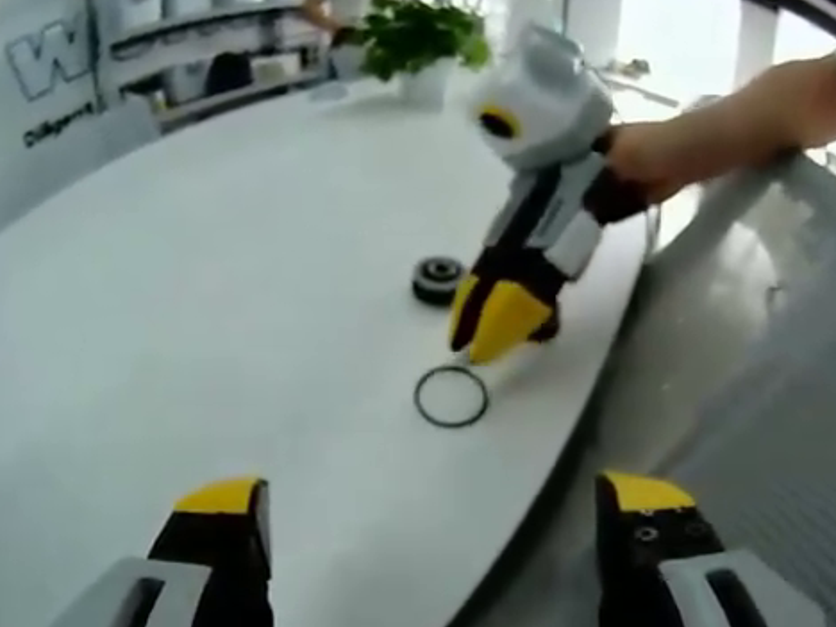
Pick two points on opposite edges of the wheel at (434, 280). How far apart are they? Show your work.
True span ≈ 3.8 cm
Opposite edges: (425, 303), (444, 258)
Span in the image = √((444 - 425)² + (303 - 258)²) = 49 px
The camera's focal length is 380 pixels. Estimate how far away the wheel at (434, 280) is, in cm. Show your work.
Distance from the camera = focal length · true span / span in the image = 380 · 3.8 / 49 = 29.5 cm
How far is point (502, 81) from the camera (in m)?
0.177
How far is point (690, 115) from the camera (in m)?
0.188
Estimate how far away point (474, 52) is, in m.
0.772
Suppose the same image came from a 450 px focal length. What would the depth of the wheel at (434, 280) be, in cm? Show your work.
Distance from the camera = focal length · true span / span in the image = 450 · 3.8 / 49 = 34.9 cm
